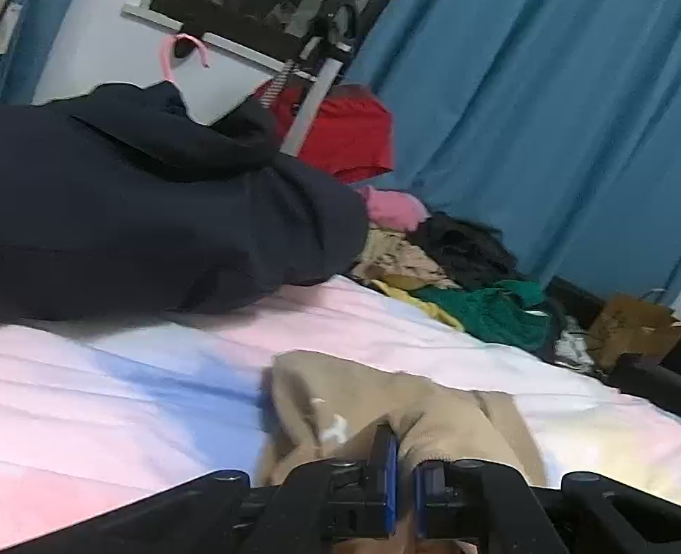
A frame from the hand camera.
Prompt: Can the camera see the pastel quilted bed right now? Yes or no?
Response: Yes

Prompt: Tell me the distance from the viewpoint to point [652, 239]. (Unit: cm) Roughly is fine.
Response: 192 cm

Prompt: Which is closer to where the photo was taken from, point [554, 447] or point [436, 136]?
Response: Point [554, 447]

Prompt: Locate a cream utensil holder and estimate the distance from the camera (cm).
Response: No cream utensil holder visible

